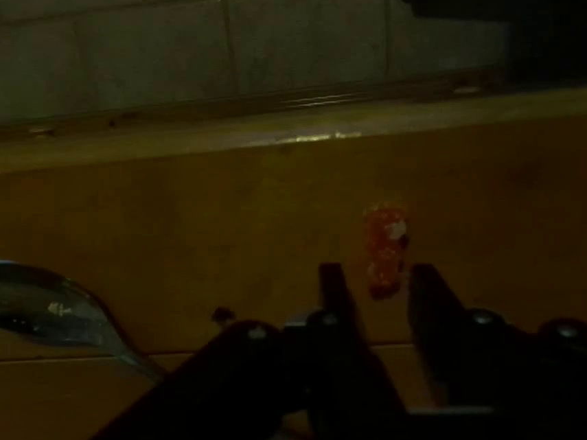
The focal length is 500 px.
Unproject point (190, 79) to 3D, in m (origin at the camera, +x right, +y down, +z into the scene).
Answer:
(-0.192, -0.262, 0.942)

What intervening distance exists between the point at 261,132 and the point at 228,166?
1.6cm

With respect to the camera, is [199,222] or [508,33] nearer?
[199,222]

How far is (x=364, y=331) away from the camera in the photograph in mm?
190

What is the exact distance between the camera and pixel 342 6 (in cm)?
87.8

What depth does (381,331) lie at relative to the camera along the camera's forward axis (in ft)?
0.621

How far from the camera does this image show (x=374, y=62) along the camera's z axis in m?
0.904

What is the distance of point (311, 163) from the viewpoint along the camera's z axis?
16.9cm

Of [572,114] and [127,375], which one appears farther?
[127,375]

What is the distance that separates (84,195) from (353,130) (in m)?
0.098

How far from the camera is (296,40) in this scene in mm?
903

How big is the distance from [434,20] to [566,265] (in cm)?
79.8

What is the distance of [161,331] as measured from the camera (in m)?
0.199

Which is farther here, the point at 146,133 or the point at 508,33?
the point at 508,33

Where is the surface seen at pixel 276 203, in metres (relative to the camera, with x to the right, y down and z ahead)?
(-0.006, -0.006, 0.175)

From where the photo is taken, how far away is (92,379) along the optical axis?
8.33 inches

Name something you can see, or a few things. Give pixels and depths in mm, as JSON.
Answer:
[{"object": "wooden counter", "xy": [134, 215], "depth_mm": 182}, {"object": "metal spoon", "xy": [27, 304], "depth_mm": 185}]

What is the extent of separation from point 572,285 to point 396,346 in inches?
2.56
